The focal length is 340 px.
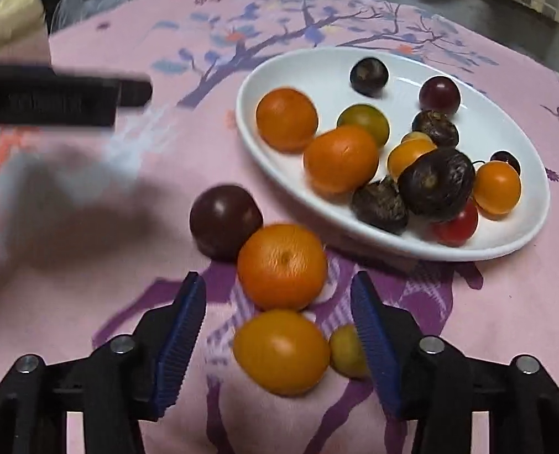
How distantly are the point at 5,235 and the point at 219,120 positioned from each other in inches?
7.42

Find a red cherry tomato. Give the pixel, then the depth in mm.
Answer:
(458, 226), 178 mm

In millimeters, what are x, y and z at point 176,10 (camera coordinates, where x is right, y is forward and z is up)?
(-166, 441, 338)

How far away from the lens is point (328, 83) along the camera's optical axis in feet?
0.994

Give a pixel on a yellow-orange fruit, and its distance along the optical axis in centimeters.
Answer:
[281,352], 12.7 centimeters

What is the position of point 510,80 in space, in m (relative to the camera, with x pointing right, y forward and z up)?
(0.357, 0.397, 0.215)

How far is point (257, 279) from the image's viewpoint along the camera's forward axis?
0.154m

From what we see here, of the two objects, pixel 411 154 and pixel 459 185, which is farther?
pixel 411 154

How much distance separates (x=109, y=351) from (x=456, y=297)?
0.590 feet

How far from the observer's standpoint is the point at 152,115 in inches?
10.43

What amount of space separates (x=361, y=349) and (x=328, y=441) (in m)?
0.046

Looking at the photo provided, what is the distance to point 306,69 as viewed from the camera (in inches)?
11.64

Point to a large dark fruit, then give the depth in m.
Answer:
(436, 182), 0.167 m

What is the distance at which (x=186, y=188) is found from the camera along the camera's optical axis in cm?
21.6

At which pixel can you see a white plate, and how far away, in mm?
(521, 215), 199 mm

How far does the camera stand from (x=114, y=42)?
0.362m

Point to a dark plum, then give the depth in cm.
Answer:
(224, 223), 16.7 cm

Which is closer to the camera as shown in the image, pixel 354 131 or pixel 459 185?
pixel 459 185

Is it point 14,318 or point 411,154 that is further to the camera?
point 411,154

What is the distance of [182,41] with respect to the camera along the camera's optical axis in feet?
1.210

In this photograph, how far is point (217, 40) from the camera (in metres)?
0.373

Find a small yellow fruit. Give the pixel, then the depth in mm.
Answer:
(348,352), 138 mm

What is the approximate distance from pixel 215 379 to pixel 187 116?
8.16 inches
